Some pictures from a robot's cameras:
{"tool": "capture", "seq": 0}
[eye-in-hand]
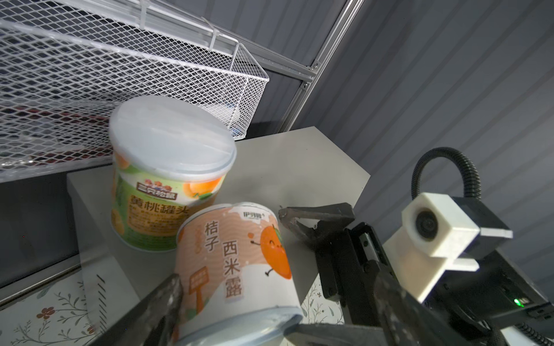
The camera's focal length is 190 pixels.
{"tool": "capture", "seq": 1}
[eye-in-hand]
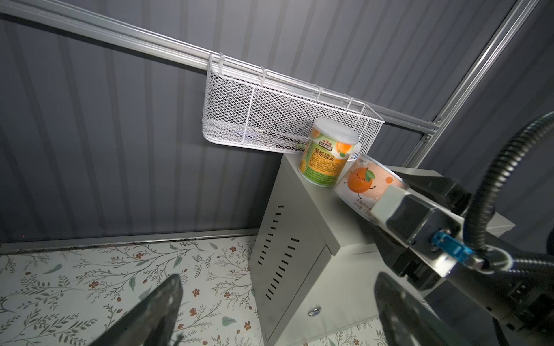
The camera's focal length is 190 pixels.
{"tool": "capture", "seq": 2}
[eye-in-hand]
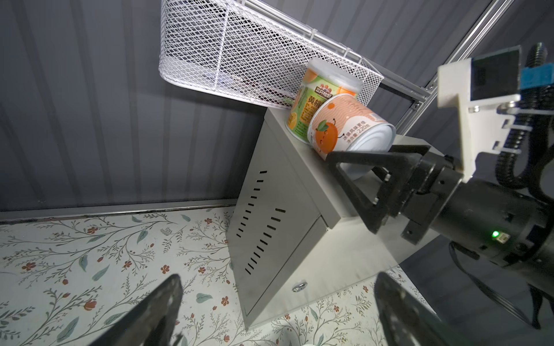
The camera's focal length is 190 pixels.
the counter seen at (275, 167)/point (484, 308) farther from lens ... Point (484, 308).
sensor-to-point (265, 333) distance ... 0.397 m.
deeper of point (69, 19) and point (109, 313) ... Point (109, 313).
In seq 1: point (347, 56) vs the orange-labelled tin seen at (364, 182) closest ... The orange-labelled tin seen at (364, 182).
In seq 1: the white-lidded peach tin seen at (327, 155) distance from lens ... 0.301 m.
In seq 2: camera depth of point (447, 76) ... 0.155 m.
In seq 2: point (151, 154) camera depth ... 0.442 m.
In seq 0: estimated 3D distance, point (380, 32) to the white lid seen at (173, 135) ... 0.641 m.
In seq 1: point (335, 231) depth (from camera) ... 0.250 m.
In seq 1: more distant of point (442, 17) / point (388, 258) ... Point (442, 17).
